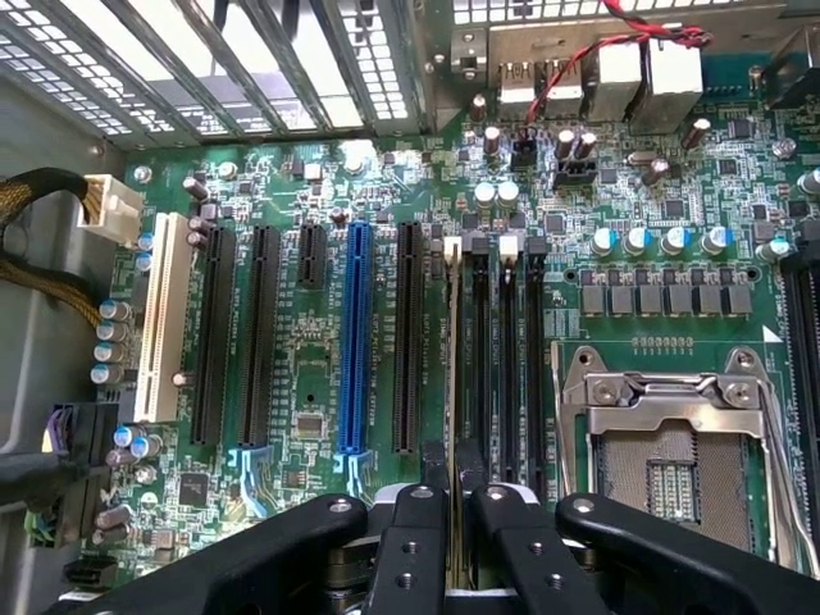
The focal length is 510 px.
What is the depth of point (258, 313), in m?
0.20
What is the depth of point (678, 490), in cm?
17.6
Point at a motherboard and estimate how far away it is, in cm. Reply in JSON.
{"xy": [374, 300], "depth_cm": 20.6}
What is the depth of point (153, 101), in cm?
19.9
